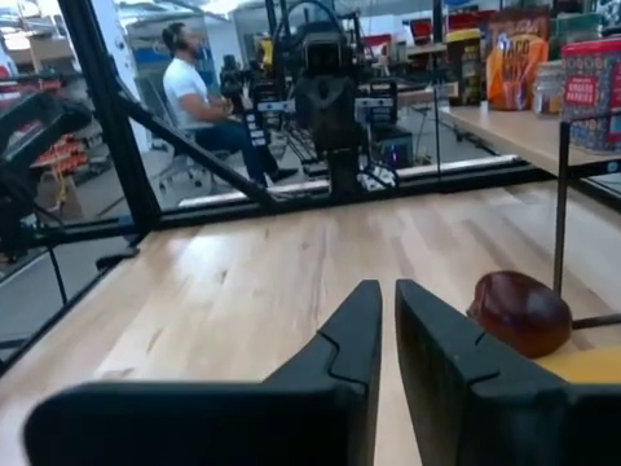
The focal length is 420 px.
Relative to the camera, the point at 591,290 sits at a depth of three hundred sixty-nine millimetres.
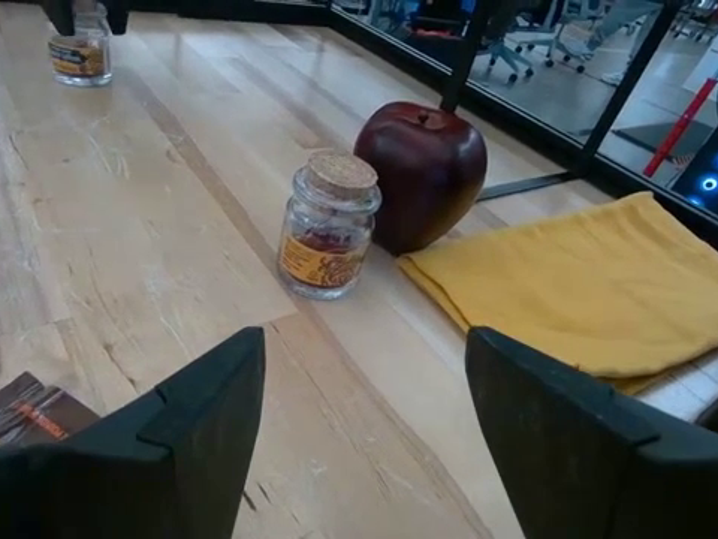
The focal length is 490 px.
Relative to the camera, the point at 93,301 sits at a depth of one hundred ninety-two millimetres.
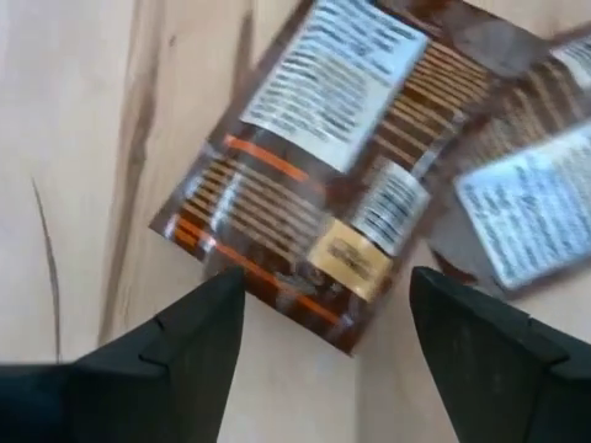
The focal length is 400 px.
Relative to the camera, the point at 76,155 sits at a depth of one hundred forty-one millimetres.
